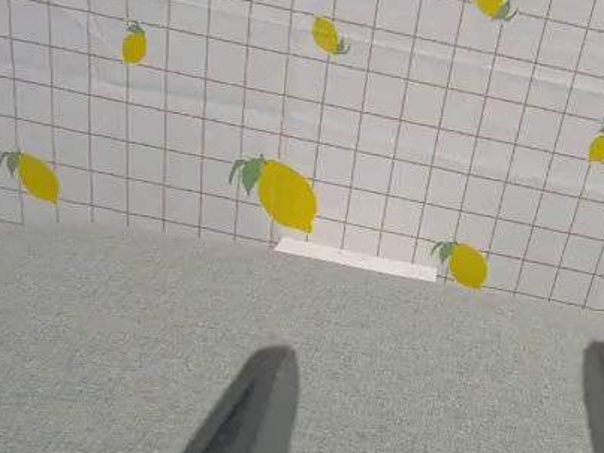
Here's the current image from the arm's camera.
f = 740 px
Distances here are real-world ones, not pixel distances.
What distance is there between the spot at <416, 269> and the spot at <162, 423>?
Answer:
28.6 inches
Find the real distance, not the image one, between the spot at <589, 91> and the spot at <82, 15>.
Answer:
25.0 inches
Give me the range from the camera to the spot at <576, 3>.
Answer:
33.8 inches
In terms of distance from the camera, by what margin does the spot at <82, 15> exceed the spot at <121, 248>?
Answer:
20.0 inches
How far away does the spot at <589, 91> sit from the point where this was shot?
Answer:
35.0 inches
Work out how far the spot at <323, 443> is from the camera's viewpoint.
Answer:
12.3 inches
